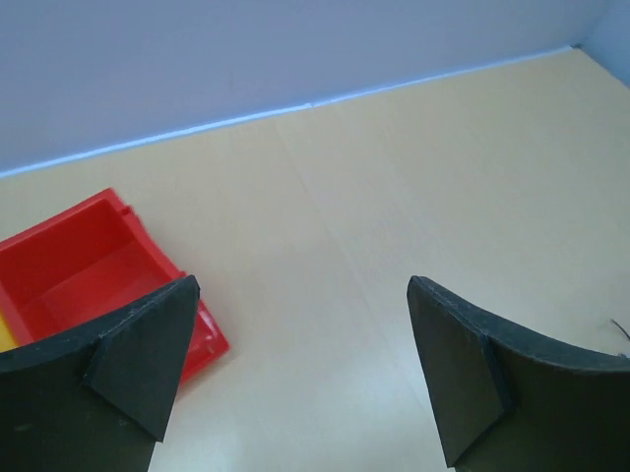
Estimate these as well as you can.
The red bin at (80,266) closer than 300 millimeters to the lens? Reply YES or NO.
NO
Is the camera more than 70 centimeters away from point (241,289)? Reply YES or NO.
NO
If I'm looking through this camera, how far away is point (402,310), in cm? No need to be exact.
40 centimeters.
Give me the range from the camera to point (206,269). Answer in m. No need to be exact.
0.41 meters or so.
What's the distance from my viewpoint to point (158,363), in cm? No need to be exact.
I'd estimate 11 centimeters.
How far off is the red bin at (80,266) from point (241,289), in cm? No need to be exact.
Best guess: 16 centimeters.
